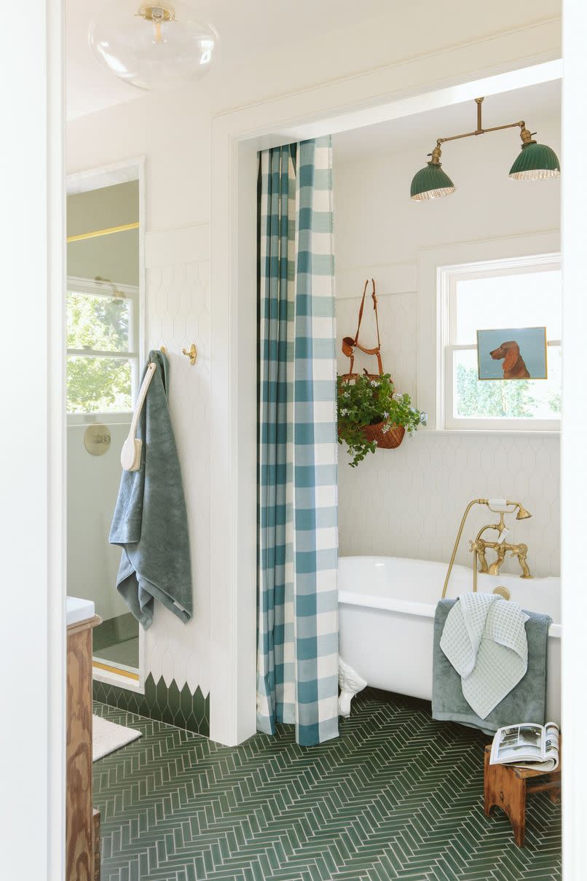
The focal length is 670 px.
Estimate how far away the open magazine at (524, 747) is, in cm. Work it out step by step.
Endpoints: (491, 748), (559, 748)
Real size ≈ 23.3 cm
Apparent size = 559 − 491 = 68 px
Depth = focal length × real size ÷ apparent size = 670 × 23.3 ÷ 68 = 229.6 cm
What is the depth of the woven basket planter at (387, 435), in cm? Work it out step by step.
Endpoints: (363, 432), (404, 436)
Real size ≈ 23.2 cm
Apparent size = √((404 − 363)² + (436 − 432)²) = 41 px
Depth = focal length × real size ÷ apparent size = 670 × 23.2 ÷ 41 = 379.1 cm
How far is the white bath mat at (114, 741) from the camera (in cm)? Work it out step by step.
Endpoints: (92, 734), (141, 734)
Real size ≈ 21.4 cm
Apparent size = 141 − 92 = 49 px
Depth = focal length × real size ÷ apparent size = 670 × 21.4 ÷ 49 = 292.6 cm
